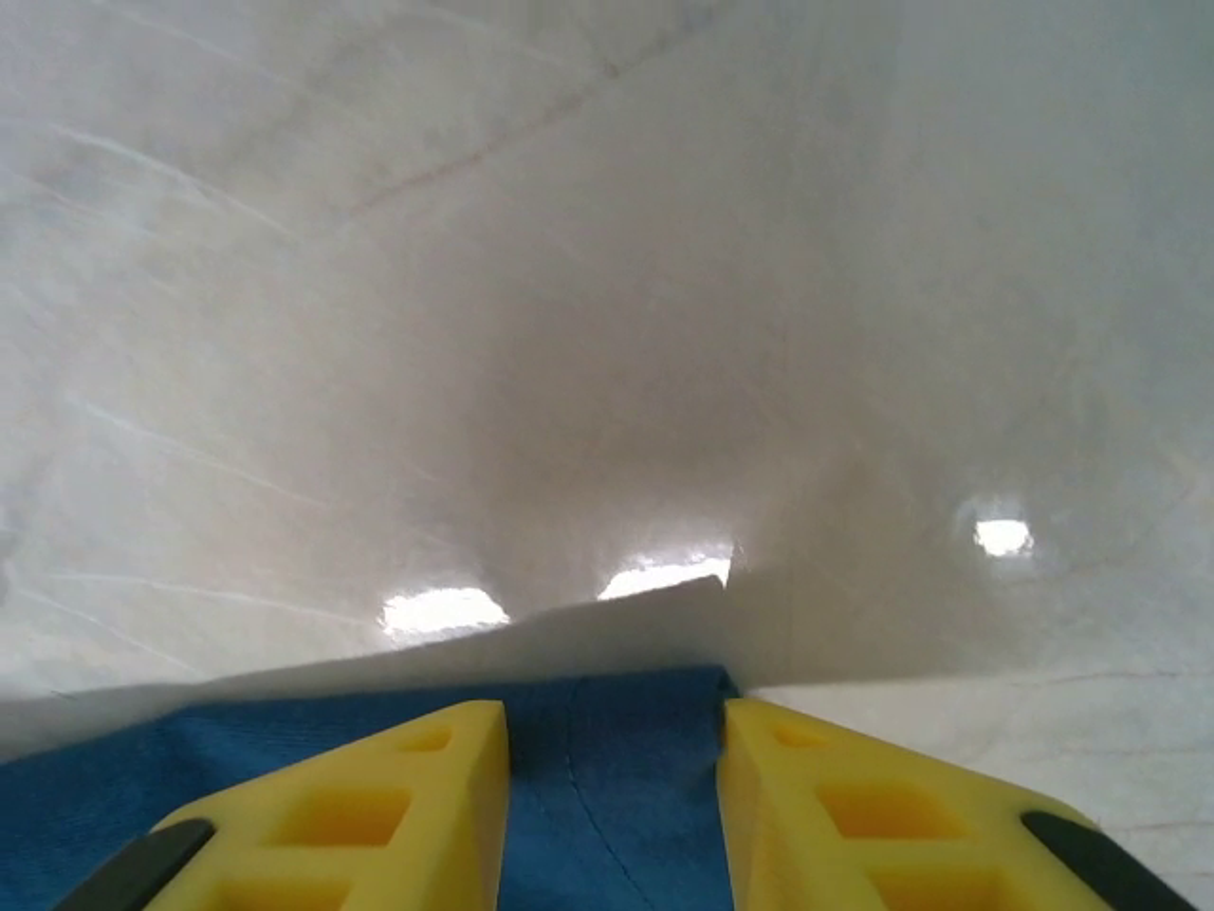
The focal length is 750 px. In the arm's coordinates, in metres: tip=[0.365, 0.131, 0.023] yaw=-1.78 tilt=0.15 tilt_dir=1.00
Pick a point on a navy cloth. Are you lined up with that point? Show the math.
Navy cloth: at (613, 830)
Where the gripper would land: (616, 703)
Gap right in the image ≈ 0.000 m
Gap up in the image ≈ -0.020 m
Image right, in the arm's axes = (cos(yaw), sin(yaw)) = (cos(-1.78), sin(-1.78)) = (-0.208, -0.978)
Image up, in the arm's axes = (-sin(yaw), cos(yaw)) = (0.978, -0.208)
Move = gap right × image right + gap up × image up = 0.000 × (-0.208, -0.978) + (-0.020) × (0.978, -0.208) = (-0.020, 0.004) m
Target = tip + move = (0.365, 0.131) + (-0.020, 0.004) = (0.345, 0.135) m
Length of the move = √((-0.020)² + 0.004²) = 0.02040 m
Lined up (within 0.02 m)? 0.02040 ≥ 0.02, so no
